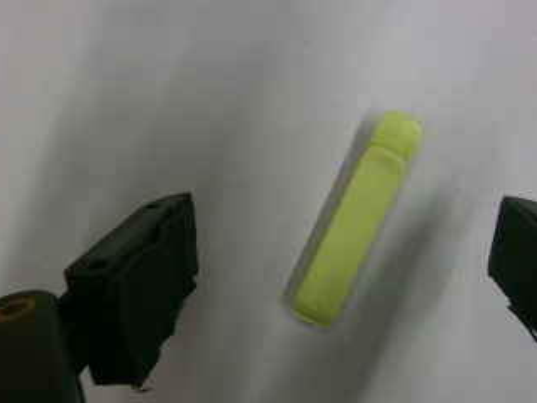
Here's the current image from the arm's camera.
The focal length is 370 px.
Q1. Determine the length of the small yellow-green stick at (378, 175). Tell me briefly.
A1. Maybe 6.8 cm.

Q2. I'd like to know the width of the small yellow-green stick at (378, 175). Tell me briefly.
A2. About 1.3 cm, judging by the image.

